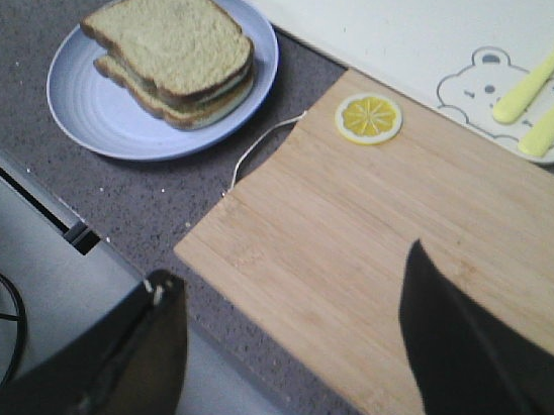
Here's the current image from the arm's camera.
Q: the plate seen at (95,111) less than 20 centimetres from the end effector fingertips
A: no
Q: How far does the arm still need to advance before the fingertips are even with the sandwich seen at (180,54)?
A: Around 35.8 centimetres to go.
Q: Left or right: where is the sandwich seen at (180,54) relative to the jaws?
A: For the sandwich seen at (180,54), it's left.
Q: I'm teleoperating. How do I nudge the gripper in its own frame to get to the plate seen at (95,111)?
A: The gripper should go 18.7 centimetres left, 5.2 centimetres down and 38.0 centimetres forward.
